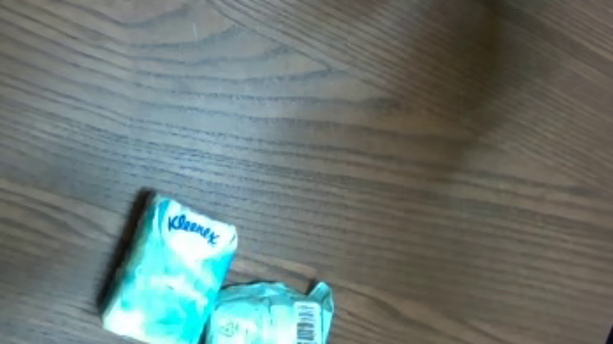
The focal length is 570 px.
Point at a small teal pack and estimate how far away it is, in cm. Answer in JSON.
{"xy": [158, 308], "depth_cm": 29.6}
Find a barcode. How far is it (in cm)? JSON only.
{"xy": [308, 309], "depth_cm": 33.2}
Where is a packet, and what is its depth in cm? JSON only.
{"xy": [267, 323], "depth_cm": 32.3}
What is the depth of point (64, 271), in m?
0.308
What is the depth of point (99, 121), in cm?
30.6
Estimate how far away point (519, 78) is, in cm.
39.6
